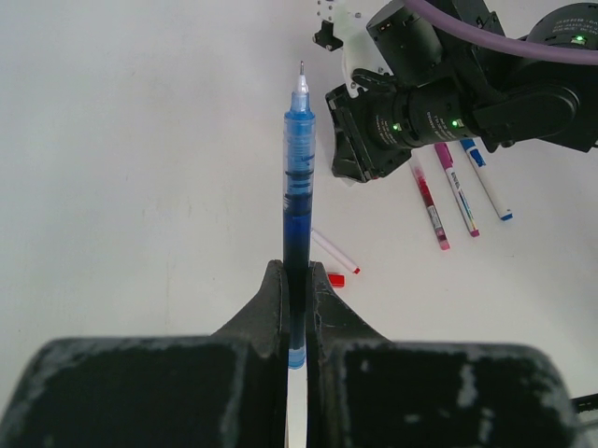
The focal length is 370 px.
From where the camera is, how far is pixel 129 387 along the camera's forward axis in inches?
1.27

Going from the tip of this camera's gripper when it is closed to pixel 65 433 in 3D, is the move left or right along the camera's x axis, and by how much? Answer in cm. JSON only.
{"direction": "left", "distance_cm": 1.8}

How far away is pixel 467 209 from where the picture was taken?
47.8 cm

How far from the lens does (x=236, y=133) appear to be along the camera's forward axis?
1.477ft

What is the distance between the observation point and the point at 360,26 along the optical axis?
31.9 centimetres

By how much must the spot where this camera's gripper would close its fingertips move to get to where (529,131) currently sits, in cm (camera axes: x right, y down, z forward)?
(15.1, -8.0, 8.6)

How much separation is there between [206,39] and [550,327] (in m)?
0.59

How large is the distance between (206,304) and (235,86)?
28.2 cm

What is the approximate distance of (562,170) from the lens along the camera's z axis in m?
0.55

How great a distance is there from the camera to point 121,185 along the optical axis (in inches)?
15.60

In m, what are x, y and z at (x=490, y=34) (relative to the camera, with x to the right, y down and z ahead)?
(0.111, -0.113, 0.213)

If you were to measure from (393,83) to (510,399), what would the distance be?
0.32 metres

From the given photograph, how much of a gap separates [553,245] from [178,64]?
0.56 metres

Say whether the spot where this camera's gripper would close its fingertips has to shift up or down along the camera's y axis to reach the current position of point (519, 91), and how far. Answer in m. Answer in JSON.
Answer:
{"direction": "up", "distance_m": 0.103}

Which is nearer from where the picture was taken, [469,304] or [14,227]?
[14,227]

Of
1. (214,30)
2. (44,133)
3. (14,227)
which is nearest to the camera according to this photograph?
(14,227)

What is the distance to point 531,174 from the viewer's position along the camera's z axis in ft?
1.76

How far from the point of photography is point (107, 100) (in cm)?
42.8

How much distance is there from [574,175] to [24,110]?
2.458 feet

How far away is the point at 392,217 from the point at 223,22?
14.12 inches

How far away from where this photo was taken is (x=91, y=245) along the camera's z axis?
1.207ft

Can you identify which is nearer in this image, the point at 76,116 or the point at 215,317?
the point at 215,317

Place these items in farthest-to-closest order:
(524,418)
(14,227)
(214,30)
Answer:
1. (214,30)
2. (14,227)
3. (524,418)

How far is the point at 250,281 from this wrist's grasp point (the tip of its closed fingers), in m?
0.25

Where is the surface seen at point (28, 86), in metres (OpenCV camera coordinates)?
(-0.313, -0.159, 0.412)

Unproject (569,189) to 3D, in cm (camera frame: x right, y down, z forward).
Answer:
(40.4, -5.3, 54.3)

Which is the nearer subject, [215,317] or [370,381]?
[370,381]
